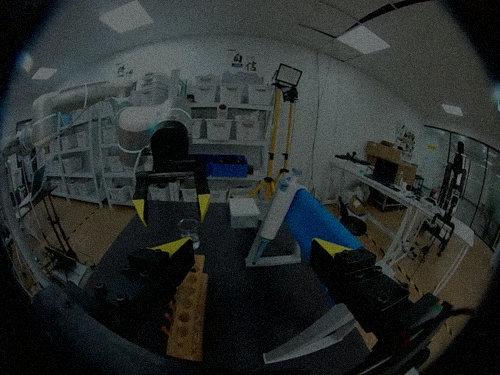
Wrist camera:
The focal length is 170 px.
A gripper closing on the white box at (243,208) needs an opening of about 0.108 meters.
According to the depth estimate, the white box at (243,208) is 0.616 meters from the camera.
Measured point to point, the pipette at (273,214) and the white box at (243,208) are 0.335 meters apart.
